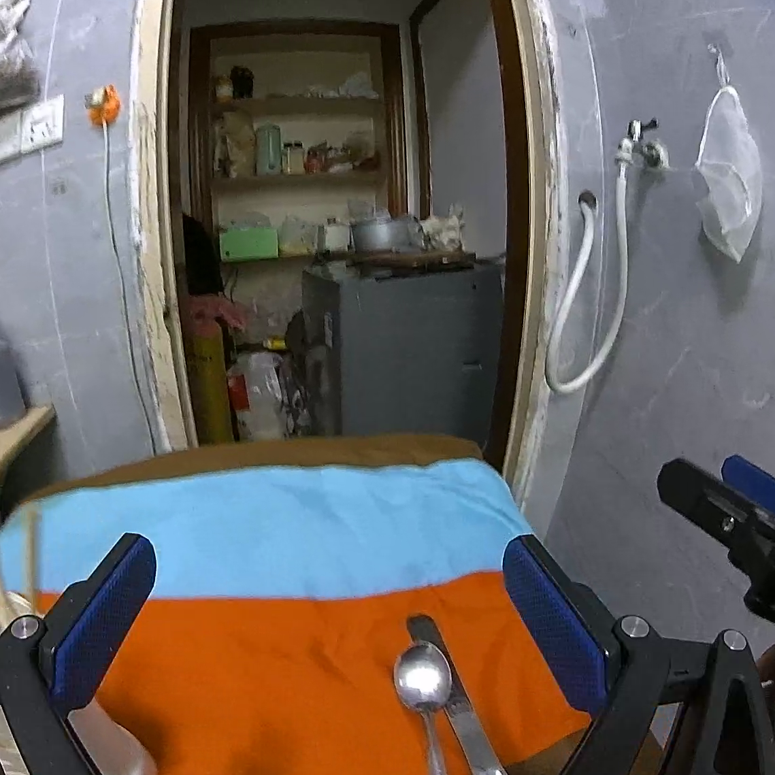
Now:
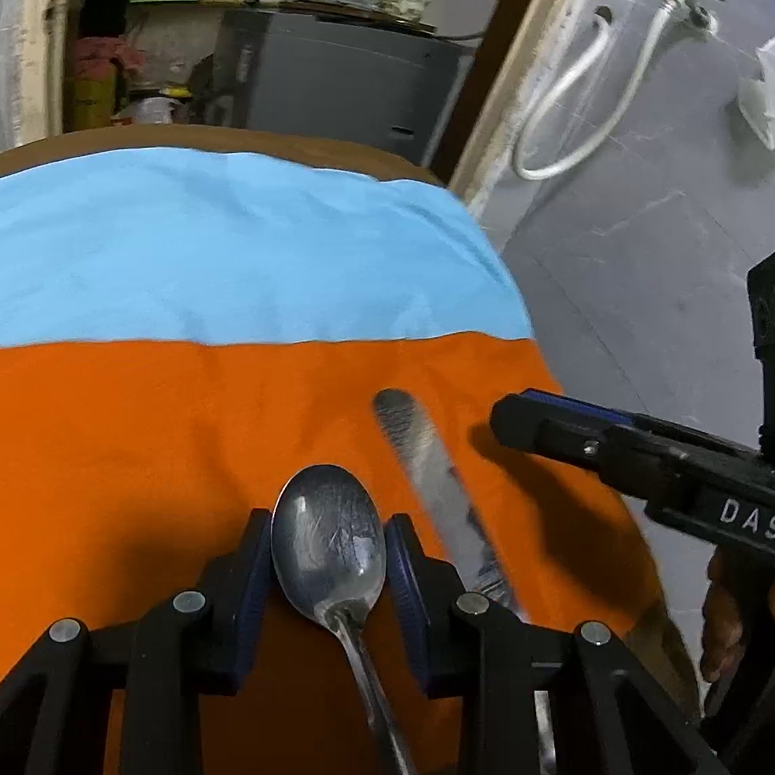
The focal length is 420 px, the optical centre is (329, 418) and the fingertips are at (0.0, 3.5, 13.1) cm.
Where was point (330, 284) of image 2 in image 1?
[385, 558]
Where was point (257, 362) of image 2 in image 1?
[343, 607]
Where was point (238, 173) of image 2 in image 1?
[329, 485]
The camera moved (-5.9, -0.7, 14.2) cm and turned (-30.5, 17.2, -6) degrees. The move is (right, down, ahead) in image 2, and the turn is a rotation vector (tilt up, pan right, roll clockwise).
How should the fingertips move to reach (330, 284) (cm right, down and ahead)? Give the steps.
In image 1: (385, 558)
Lens distortion: small
Corrected for the turn = (385, 558) rotated by (30.5, -17.2, 6) degrees = (253, 325)
Parallax in x = 253 - 330 = -77 px
Pixels from centre = 253 - 329 = -76 px
Depth = (focal length × move right - pixels from centre × move ahead) / parallax = (420 × (-5.9) - (-76) × 14.2) / (-77) = (-2478 - (-1079.2)) / (-77) = -1398.8 / (-77) = 18.2 cm
Right of the camera ≈ 0.0 cm
Down from the camera ≈ -6.1 cm
Offset = (right, down, depth) - fingertips = (0.0, -6.1, 18.2) - (0.0, 3.5, 13.1) = (0.0, -9.6, 5.1) cm
Between the fingers? no
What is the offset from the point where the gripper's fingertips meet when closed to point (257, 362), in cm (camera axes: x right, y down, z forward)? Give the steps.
In image 1: (343, 607)
Lens distortion: small
Corrected for the turn = (343, 607) rotated by (30.5, -17.2, 6) degrees = (208, 367)
Parallax in x = 208 - 257 = -49 px
Pixels from centre = 208 - 329 = -121 px
Depth = (focal length × move right - pixels from centre × move ahead) / parallax = (420 × (-5.9) - (-121) × 14.2) / (-49) = (-2478 - (-1718.2)) / (-49) = -759.8 / (-49) = 15.5 cm
Right of the camera = (x - centre x) × depth / focal length = (257 - 329) × 15.5 / 420 = -2.7 cm
Down from the camera = (y - centre y) × depth / focal length = (362 - 418) × 15.5 / 420 = -2.1 cm
Offset = (right, down, depth) - fingertips = (-2.7, -2.1, 15.5) - (0.0, 3.5, 13.1) = (-2.7, -5.6, 2.4) cm
Between the fingers? no
